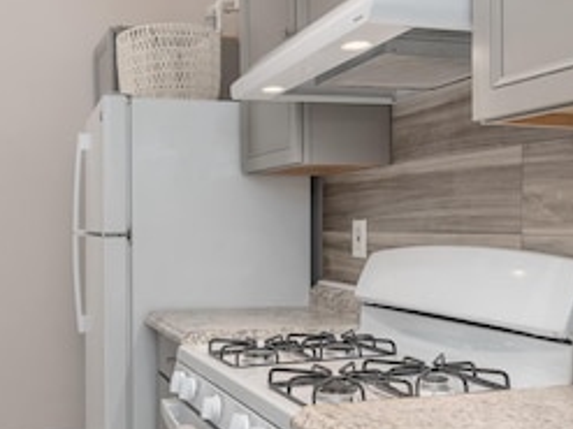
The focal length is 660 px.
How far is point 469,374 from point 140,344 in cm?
119

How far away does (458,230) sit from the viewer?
5.89 feet

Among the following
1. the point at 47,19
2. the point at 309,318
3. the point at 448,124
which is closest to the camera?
the point at 448,124

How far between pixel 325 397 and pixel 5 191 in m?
2.39

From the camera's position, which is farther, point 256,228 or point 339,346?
point 256,228

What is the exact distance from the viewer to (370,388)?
1.30 m

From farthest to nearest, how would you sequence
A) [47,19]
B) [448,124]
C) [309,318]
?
1. [47,19]
2. [309,318]
3. [448,124]

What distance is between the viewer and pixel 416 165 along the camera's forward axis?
6.51ft

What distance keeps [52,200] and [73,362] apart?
820 mm

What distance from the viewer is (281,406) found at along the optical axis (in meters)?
1.14

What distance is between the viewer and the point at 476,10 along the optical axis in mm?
1216

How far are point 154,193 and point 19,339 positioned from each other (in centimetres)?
137

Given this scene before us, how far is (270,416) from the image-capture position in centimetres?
116

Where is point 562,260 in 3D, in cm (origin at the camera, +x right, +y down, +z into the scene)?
(54, 10, 141)

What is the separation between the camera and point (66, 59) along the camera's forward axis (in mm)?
3181

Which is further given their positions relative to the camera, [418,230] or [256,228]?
[256,228]

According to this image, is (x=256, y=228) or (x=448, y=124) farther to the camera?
(x=256, y=228)

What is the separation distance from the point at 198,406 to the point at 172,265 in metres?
0.82

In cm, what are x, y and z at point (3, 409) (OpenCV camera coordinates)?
(-138, 95, 302)

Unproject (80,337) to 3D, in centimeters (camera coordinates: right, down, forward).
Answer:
(-105, 62, 319)

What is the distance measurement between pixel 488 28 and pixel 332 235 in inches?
51.8

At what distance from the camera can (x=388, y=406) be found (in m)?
1.09

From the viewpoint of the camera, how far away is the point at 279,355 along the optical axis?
1.61m
